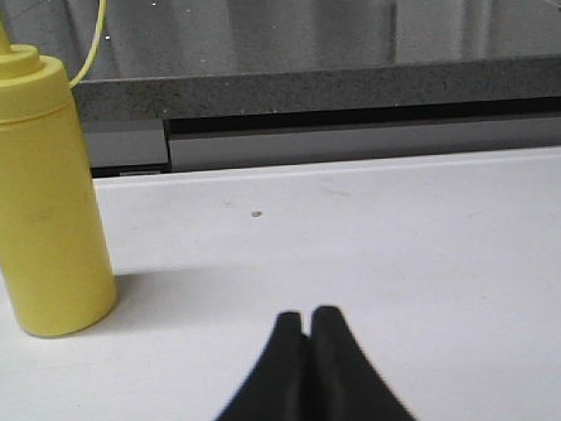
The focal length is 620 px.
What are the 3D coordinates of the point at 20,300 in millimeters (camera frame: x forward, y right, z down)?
(391, -158, 55)

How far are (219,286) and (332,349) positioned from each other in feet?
1.142

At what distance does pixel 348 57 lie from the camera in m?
0.583

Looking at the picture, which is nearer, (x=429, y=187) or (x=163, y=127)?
(x=429, y=187)

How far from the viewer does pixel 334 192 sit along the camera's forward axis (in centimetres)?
54.9

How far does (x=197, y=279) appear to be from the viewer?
449mm

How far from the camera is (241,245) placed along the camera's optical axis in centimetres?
48.4

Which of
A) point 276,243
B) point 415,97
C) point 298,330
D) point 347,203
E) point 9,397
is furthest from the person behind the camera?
point 415,97

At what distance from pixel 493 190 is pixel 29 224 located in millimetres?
372

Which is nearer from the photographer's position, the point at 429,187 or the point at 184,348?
the point at 184,348

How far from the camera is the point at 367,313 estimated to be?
0.405 metres

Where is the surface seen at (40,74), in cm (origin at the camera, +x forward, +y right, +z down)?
(33.5, -12.7, -7.2)

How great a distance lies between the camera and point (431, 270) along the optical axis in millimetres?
440

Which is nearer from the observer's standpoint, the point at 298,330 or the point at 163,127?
the point at 298,330

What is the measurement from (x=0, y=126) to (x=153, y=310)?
0.155m

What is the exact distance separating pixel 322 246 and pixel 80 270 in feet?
0.583

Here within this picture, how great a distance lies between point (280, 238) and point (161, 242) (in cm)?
9.3

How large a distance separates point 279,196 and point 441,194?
142 millimetres

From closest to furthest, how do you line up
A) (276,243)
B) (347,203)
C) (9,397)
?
(9,397), (276,243), (347,203)

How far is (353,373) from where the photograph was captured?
0.089 metres

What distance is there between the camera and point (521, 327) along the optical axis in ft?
1.258

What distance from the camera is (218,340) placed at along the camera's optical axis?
0.391 m

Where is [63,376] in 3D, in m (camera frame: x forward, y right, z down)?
(0.373, -0.125, 0.096)
